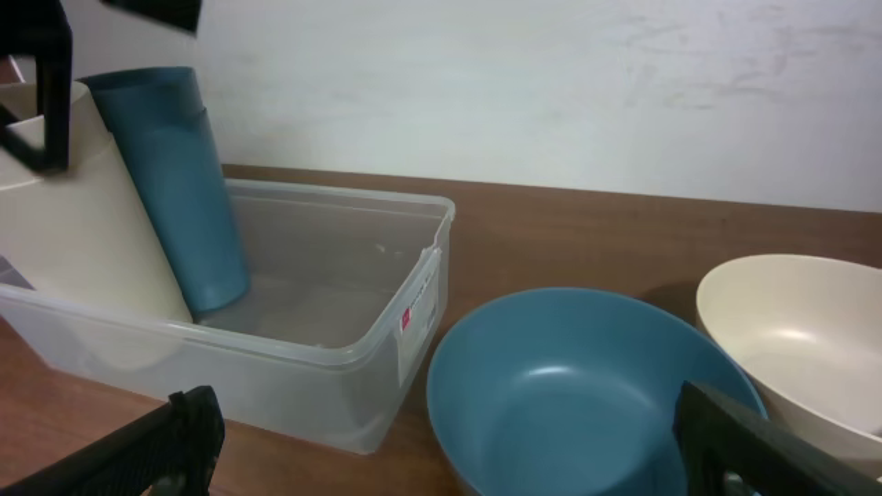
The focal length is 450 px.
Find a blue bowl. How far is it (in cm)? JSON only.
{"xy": [561, 367], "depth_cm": 31.0}
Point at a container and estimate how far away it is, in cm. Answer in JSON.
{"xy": [308, 353], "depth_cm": 22.4}
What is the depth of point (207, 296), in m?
0.398
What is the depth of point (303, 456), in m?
0.278
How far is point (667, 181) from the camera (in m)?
0.562
